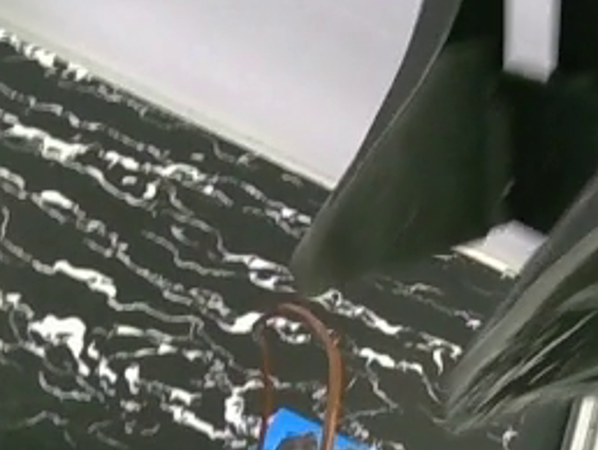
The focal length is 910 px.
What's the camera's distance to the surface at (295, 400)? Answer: 67.6 cm.
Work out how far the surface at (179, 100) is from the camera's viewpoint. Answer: 86.3 cm.
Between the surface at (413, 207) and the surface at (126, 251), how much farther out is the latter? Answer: 46.1 cm.
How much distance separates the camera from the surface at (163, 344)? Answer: 68.2 cm.
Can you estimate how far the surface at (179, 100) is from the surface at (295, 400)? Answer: 32.6 cm.
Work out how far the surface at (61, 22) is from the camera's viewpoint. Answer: 88.7 cm.
